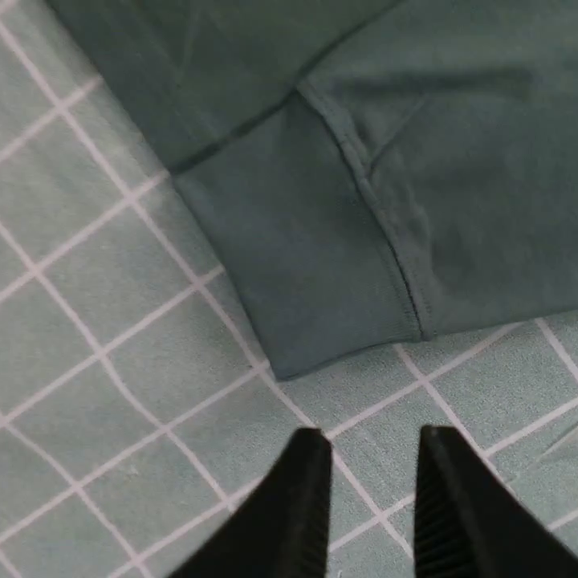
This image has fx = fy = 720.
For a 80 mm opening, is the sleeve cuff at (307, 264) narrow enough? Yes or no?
yes

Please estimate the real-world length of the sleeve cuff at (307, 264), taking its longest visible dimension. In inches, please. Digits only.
3.3

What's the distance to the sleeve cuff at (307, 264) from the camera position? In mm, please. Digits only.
248

